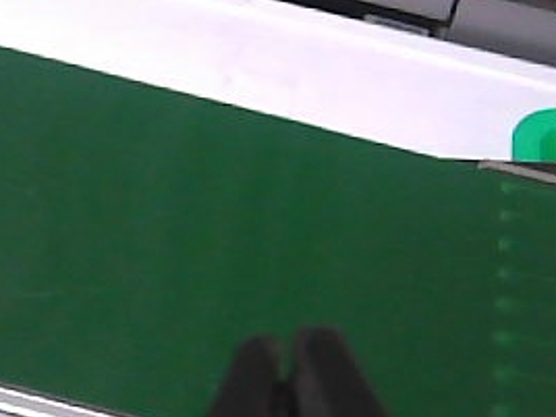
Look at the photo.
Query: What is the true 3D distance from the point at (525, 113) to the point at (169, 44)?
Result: 19.3cm
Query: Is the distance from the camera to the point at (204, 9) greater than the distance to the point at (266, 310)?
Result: yes
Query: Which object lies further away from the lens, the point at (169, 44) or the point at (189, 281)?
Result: the point at (169, 44)
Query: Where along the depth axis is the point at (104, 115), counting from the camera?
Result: 38.7cm
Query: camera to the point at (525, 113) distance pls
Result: 54.2cm
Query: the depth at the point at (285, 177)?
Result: 38.0cm
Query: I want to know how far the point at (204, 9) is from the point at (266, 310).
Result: 26.8cm
